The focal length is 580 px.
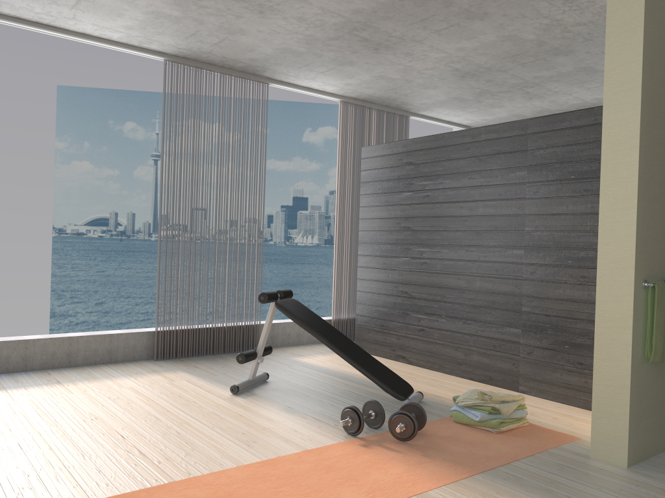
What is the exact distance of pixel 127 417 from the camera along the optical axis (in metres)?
3.53

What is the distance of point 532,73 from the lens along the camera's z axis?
536cm

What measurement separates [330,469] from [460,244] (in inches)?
106

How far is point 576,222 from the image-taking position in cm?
415

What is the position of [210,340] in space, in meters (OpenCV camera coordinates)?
(-1.19, 0.89, 5.62)

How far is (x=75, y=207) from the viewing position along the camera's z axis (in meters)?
33.4

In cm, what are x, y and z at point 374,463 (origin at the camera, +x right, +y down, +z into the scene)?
(21, 109, 292)

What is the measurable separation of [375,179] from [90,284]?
31385mm

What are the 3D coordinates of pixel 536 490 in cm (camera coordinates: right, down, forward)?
(94, 112, 266)

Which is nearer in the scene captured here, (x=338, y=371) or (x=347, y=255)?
(x=338, y=371)

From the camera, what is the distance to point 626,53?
3.03m

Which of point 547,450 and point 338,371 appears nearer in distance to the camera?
point 547,450

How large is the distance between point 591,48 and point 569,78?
826 millimetres

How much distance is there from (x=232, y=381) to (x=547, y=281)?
254 centimetres

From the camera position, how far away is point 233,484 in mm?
2614

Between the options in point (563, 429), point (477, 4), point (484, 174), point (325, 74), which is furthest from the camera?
point (325, 74)

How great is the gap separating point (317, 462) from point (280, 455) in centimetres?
21

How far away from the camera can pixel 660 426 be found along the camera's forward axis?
3.21 metres

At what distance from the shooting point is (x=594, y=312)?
403 centimetres

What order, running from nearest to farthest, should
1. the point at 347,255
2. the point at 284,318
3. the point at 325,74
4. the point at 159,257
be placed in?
the point at 159,257 < the point at 325,74 < the point at 347,255 < the point at 284,318

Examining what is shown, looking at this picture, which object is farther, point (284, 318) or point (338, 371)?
point (284, 318)

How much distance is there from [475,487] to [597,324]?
1.13 meters

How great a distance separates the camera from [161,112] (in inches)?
1339
